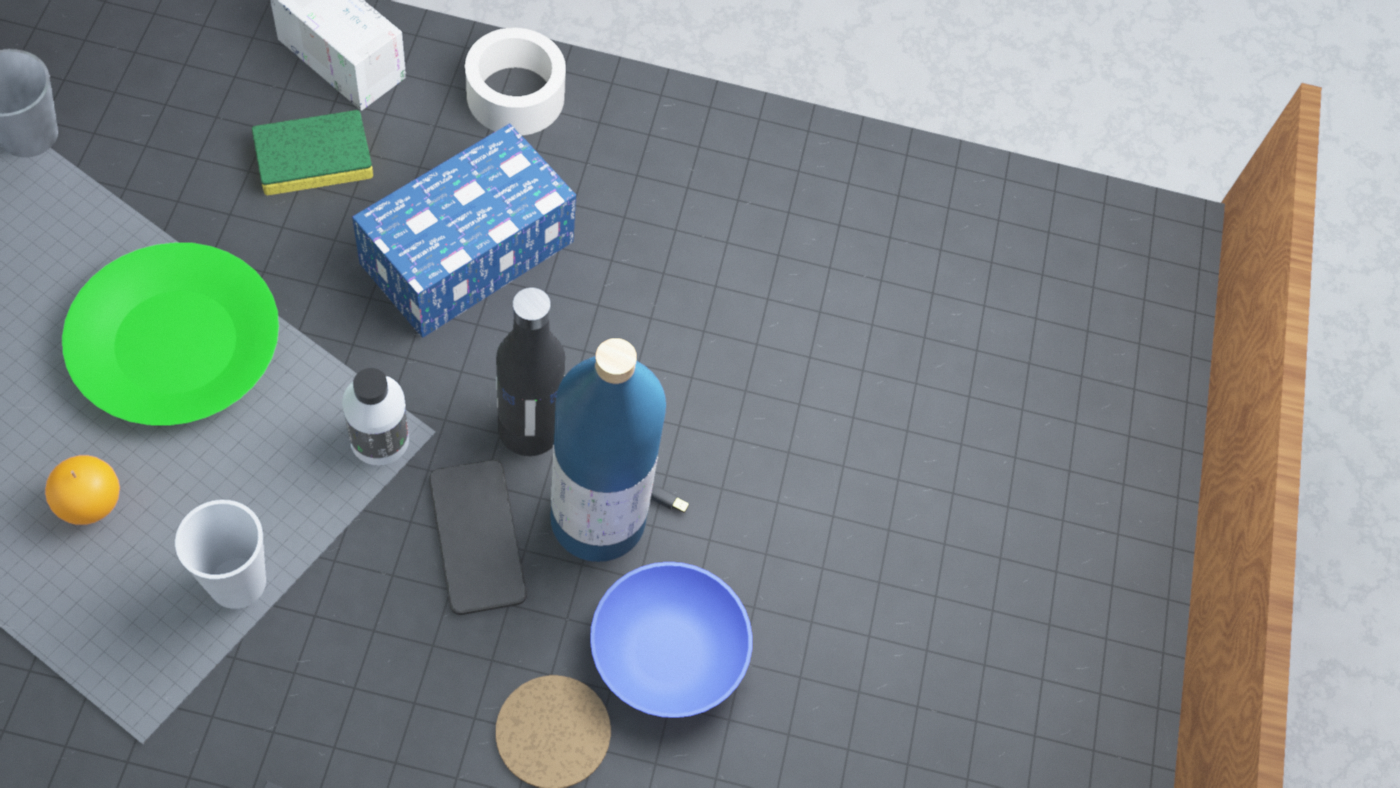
How far into the scene is the spot at (x=351, y=430), counting from the camera?
~4.8 ft
Say the depth of the spot at (x=827, y=545).
~5.0 ft
Which one is closer up, the bottle located at (x=529, y=377) or the cup located at (x=19, y=93)?
The bottle
3 ft — is the coaster located at (x=553, y=732) closer than that to the camera?
No
Under 2.3 ft from the camera, the box located at (x=465, y=229)?
No
distance from the cup located at (x=19, y=93) to the spot at (x=1101, y=265)?
~3.6 ft
What depth would a depth sensor at the camera report for the spot at (x=1068, y=502)?
~5.2 ft
Which one is more in the foreground, the spot at (x=705, y=610) or the spot at (x=1101, y=265)?
The spot at (x=705, y=610)
